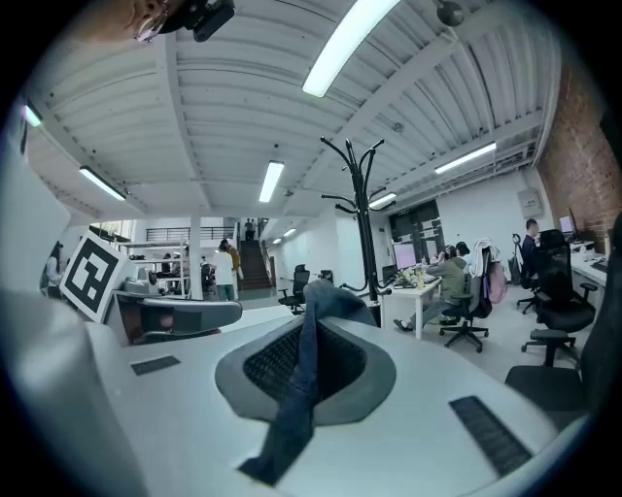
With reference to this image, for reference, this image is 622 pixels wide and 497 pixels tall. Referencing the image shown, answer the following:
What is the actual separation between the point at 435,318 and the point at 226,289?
4.07m

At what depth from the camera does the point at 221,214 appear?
3617 millimetres

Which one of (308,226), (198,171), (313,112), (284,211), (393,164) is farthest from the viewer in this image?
(308,226)

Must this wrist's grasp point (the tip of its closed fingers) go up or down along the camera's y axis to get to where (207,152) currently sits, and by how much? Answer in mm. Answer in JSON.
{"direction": "up", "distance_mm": 1469}

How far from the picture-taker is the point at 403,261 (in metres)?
1.86

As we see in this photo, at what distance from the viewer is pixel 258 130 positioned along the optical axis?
156.6 cm

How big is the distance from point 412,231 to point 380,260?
1.42m

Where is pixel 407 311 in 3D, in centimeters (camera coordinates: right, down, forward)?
(187.5, 126.8, 241.7)

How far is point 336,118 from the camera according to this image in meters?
1.51

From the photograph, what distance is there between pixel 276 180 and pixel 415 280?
2444 mm

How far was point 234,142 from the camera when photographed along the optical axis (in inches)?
66.04

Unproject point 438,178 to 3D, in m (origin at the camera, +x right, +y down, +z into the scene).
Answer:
(3.065, -1.637, 2.677)

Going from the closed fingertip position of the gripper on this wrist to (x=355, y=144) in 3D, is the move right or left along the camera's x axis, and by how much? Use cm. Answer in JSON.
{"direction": "right", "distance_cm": 69.7}

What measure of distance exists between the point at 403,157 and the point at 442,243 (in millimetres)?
2865

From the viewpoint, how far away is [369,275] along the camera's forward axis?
22.40 inches

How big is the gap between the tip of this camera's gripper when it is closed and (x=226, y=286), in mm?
3589

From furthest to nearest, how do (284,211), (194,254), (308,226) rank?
1. (308,226)
2. (284,211)
3. (194,254)

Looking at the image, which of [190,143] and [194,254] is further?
[194,254]

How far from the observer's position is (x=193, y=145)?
1494 millimetres

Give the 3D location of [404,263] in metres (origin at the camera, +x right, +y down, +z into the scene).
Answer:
(1.317, 0.247, 1.856)

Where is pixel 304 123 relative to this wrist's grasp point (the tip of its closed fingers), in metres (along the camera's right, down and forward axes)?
(-0.077, -1.628, 1.457)

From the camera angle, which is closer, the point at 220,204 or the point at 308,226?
the point at 220,204

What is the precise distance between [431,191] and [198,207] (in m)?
6.49

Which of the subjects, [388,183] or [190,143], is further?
[388,183]

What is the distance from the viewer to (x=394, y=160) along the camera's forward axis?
2.36m

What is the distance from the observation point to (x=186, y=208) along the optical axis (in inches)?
125.66

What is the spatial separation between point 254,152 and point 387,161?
239.9cm
